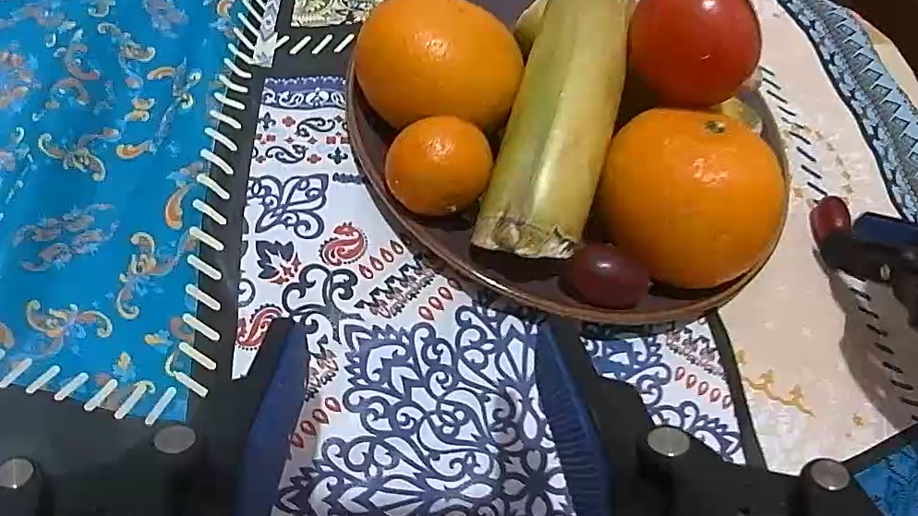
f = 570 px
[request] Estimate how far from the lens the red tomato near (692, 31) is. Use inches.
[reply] 6.4 in
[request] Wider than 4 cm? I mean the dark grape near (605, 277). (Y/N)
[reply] N
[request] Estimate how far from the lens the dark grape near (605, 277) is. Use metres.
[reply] 0.170 m
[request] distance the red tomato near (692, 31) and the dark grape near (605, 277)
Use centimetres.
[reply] 8.3 cm
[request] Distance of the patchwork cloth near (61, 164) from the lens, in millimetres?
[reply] 183 mm
